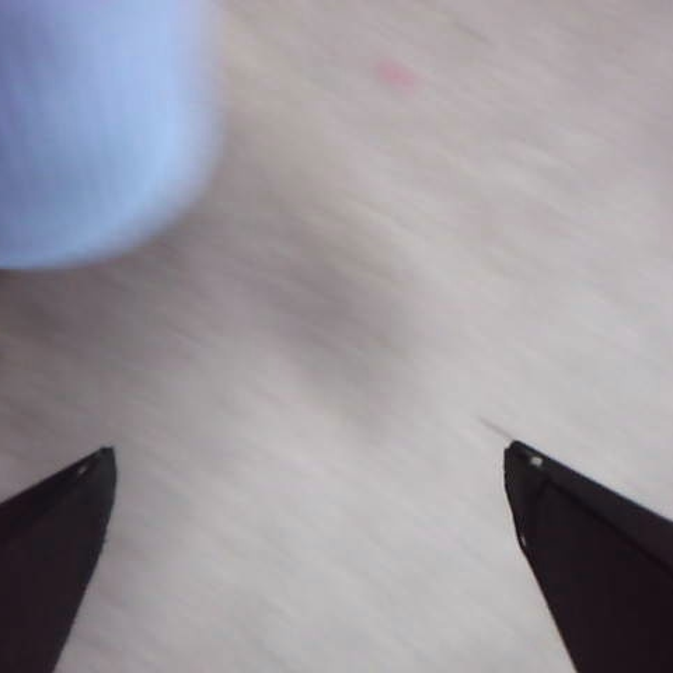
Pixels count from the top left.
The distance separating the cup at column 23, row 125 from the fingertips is 8.2 centimetres.
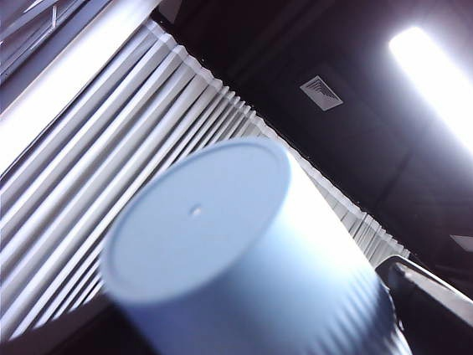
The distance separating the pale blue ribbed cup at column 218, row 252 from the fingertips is 4.8 centimetres.
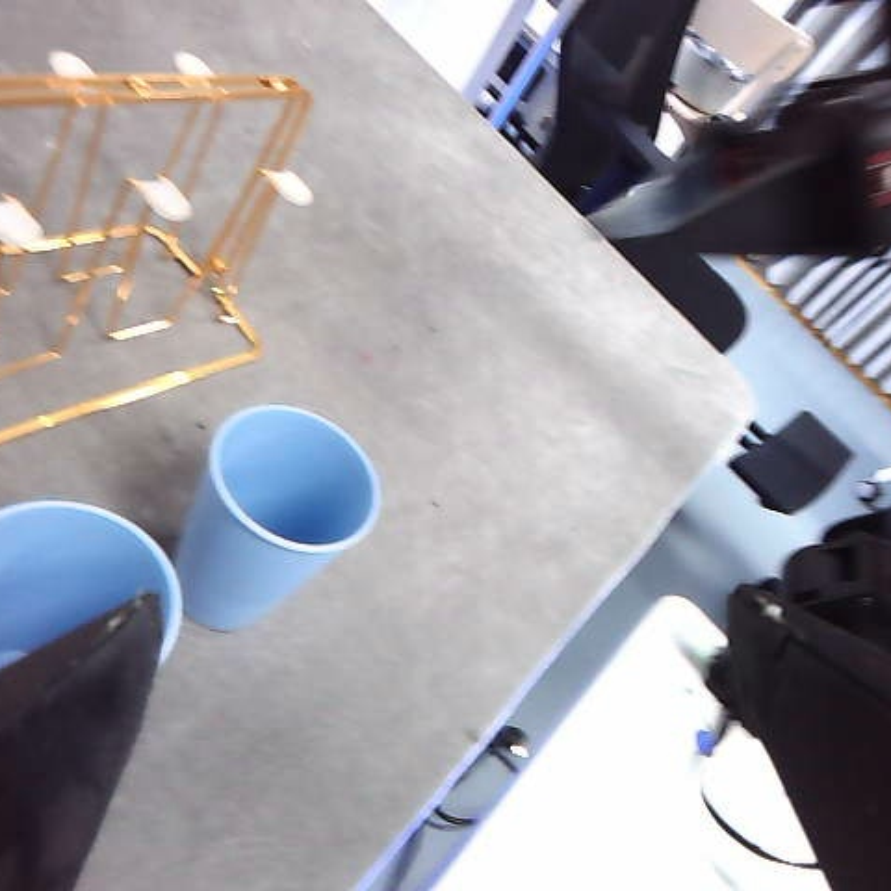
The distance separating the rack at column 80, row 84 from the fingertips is 37.2 centimetres.
